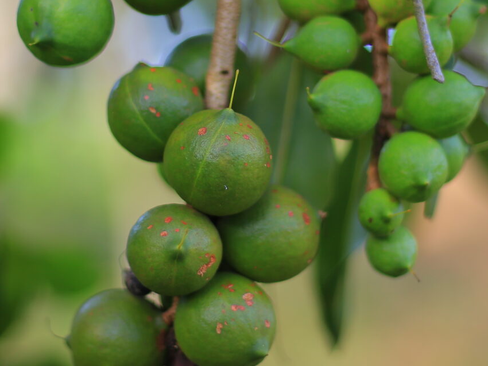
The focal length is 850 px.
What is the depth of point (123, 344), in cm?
22.8
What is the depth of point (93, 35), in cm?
23.5
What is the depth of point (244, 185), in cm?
21.6
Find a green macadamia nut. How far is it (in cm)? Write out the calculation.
Pixel: (219, 161)
Endpoints: (173, 133), (266, 191)
Apparent size = √((266 - 173)² + (191 - 133)²) = 110 px
Actual size ≈ 2.8 cm
Depth = focal length × actual size / apparent size = 850 × 2.8 / 110 = 21.6 cm
